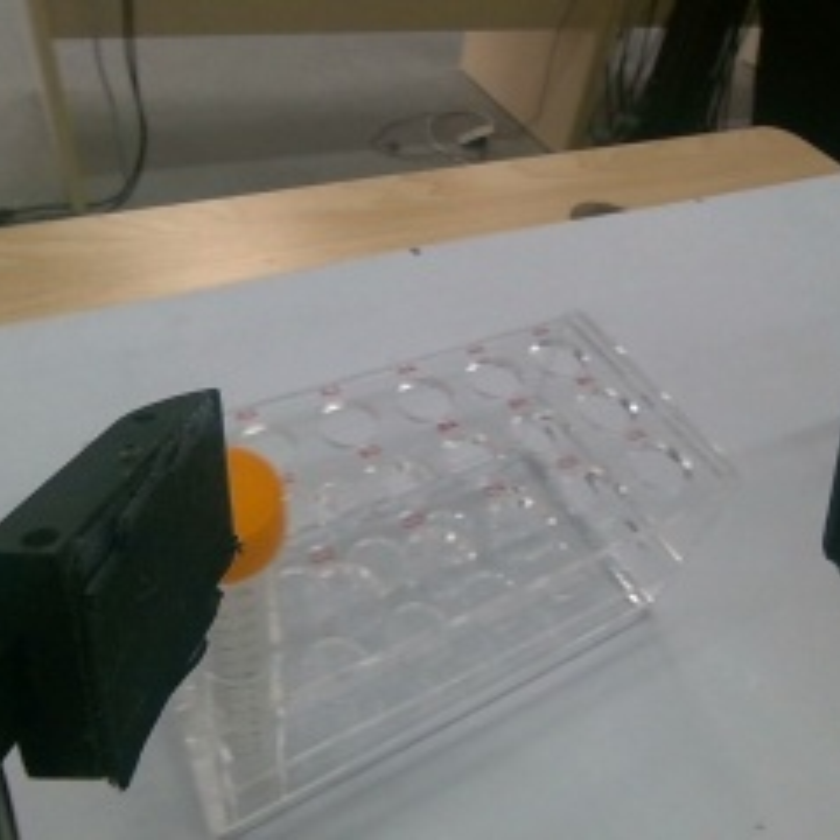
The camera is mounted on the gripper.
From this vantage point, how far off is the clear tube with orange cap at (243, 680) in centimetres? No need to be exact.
15 cm.

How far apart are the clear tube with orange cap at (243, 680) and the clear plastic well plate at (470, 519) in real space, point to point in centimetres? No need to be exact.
7 cm.

